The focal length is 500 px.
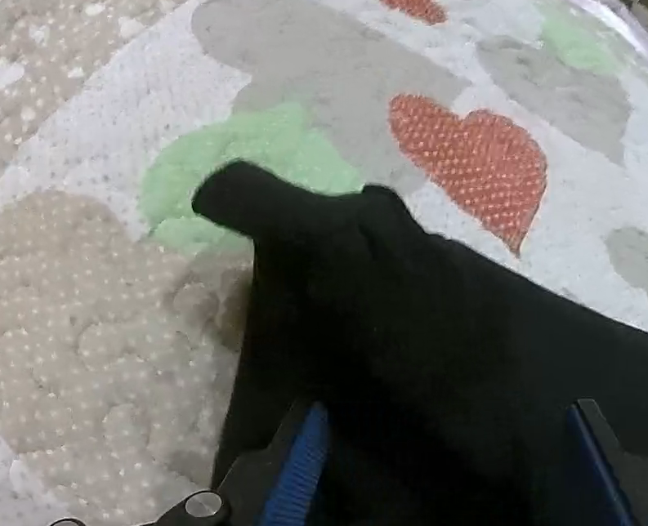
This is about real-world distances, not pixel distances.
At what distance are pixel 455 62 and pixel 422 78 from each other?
0.117 feet

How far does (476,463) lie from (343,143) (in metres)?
0.14

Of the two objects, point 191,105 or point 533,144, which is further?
point 533,144

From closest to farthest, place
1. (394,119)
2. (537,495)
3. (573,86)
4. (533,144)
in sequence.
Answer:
(537,495) → (394,119) → (533,144) → (573,86)

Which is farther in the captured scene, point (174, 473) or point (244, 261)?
point (244, 261)

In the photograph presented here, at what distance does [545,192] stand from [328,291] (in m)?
0.16

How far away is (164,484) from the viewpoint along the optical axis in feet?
0.44

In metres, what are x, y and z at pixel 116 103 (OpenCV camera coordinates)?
(-0.090, -0.066, 0.193)

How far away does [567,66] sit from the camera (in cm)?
31.6

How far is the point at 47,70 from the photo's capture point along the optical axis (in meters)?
0.19

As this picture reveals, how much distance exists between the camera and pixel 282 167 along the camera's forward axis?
0.663ft

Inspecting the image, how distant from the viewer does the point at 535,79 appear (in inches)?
11.66

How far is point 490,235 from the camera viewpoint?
21.8 cm

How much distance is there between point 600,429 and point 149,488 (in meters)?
0.12

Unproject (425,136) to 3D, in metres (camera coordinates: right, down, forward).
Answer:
(0.048, -0.062, 0.236)

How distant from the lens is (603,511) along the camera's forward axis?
0.07 meters

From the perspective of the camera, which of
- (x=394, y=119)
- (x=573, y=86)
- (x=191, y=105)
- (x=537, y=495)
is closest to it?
(x=537, y=495)

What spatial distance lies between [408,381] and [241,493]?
0.07 m

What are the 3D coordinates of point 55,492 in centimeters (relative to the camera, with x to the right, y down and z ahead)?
(-8.4, 6.4, 12.3)

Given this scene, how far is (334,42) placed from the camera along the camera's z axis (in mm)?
251

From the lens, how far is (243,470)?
86 millimetres

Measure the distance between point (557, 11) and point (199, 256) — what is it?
37.2cm

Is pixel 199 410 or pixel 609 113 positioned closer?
pixel 199 410
